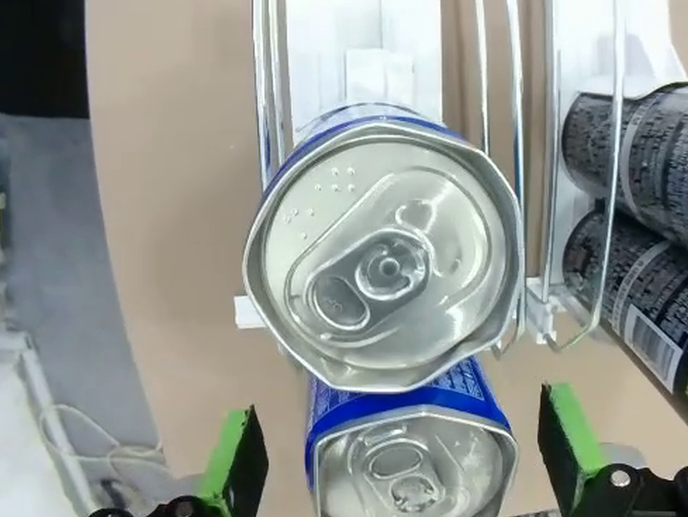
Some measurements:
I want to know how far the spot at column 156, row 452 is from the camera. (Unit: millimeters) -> Depth: 1378 mm.
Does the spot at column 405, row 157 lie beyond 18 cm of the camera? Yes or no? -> No
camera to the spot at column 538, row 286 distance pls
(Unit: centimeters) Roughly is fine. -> I'd say 24 cm.
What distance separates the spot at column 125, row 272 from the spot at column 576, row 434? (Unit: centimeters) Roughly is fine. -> Around 22 cm, point to point.
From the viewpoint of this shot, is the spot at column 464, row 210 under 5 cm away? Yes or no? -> No
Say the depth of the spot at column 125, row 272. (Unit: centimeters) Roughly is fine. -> 24 cm or so.
